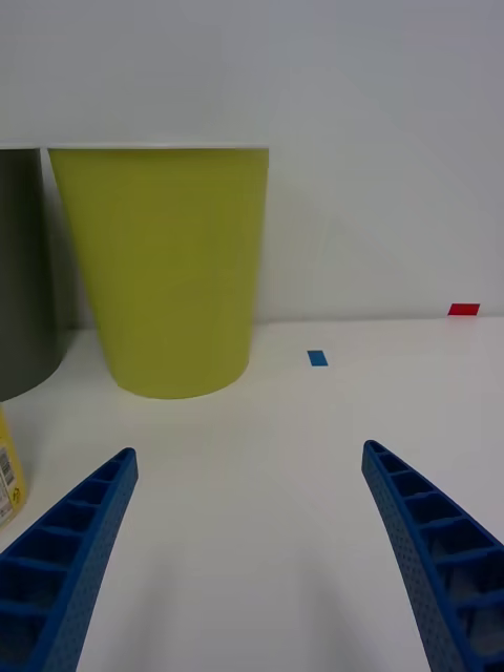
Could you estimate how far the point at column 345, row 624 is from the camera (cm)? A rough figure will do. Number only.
22

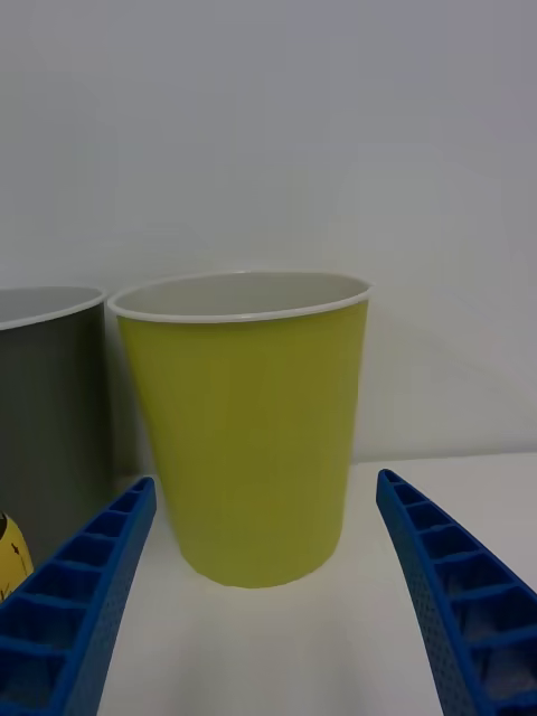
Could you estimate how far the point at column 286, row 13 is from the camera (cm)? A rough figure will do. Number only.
35

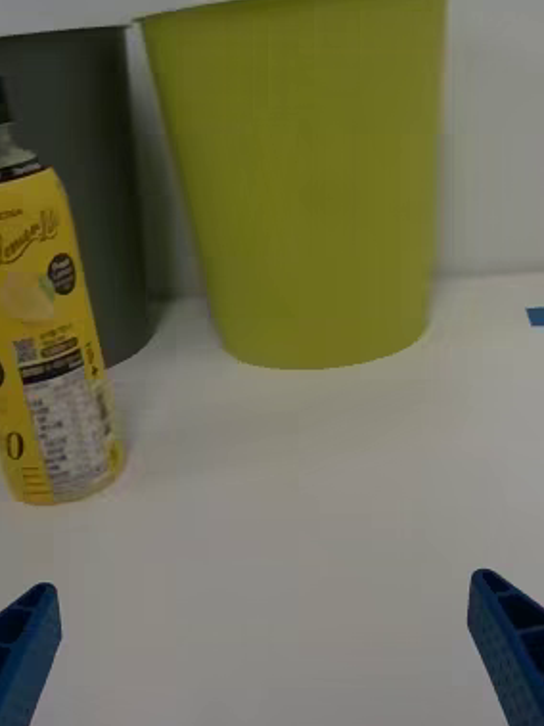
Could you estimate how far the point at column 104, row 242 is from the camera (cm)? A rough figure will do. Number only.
52

